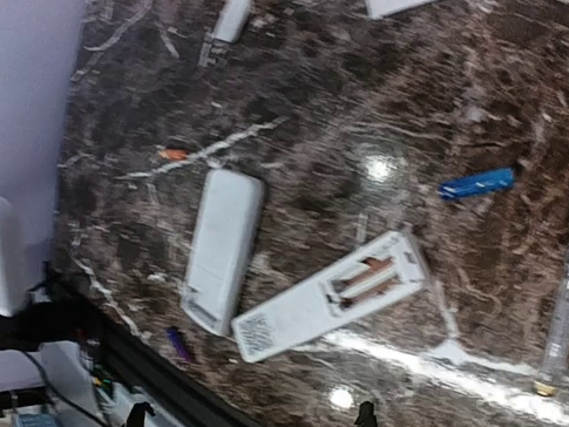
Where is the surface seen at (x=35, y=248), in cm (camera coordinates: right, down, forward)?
(-46.9, 6.1, 65.8)

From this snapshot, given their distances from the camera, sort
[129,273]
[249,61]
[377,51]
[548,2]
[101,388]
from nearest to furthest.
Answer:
[548,2] < [377,51] < [249,61] < [129,273] < [101,388]

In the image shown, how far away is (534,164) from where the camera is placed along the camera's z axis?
0.182 metres

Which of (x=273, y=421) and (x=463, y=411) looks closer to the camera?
(x=463, y=411)

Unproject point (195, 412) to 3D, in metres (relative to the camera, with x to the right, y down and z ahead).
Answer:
(-0.084, 0.193, 0.350)

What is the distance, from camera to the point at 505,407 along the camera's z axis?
180mm

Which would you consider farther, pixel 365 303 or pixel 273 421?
pixel 273 421

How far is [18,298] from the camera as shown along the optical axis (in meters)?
0.126

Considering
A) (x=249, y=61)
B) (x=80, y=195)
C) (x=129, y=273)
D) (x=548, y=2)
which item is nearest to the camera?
(x=548, y=2)

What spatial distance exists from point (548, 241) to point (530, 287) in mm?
26

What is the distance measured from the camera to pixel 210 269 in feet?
1.039

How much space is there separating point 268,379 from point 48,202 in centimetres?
59.2

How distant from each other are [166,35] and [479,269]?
40.1 centimetres

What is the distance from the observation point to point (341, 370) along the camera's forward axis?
0.825 ft

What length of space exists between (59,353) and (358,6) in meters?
0.715

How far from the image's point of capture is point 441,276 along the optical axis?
214 mm

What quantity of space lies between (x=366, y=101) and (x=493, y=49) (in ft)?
0.290

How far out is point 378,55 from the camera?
24.6 cm

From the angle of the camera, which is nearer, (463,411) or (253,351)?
(463,411)

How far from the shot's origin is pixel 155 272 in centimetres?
40.6

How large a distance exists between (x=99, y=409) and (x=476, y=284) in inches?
21.12

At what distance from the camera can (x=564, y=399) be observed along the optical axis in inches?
6.26

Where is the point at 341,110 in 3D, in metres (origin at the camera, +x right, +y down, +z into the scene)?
(0.039, -0.069, 0.263)
